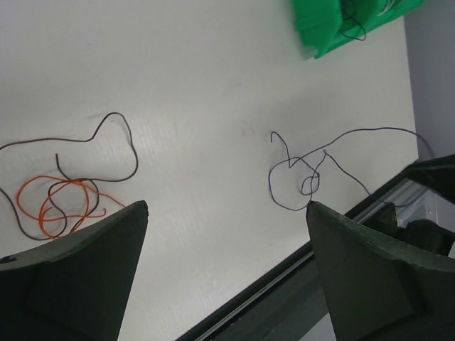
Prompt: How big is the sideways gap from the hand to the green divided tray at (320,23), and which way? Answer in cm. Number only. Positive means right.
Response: +13.7

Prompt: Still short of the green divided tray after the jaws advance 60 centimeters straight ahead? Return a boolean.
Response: false

